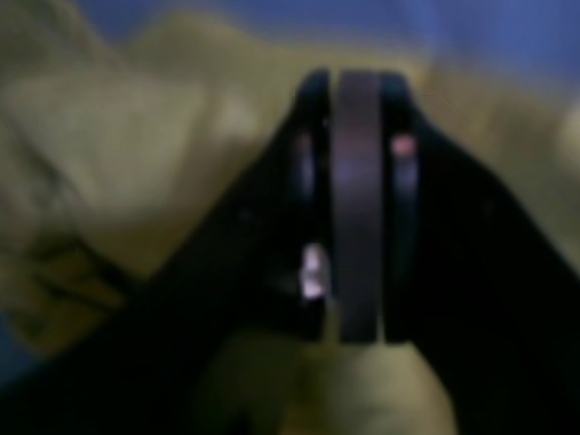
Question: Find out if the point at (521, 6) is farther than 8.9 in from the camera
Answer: No.

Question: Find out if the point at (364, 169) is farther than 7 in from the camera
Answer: No.

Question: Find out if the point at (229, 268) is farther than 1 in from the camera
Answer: Yes.

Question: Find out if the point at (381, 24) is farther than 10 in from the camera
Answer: No.

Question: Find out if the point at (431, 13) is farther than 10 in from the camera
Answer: No.

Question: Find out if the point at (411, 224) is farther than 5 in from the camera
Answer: No.

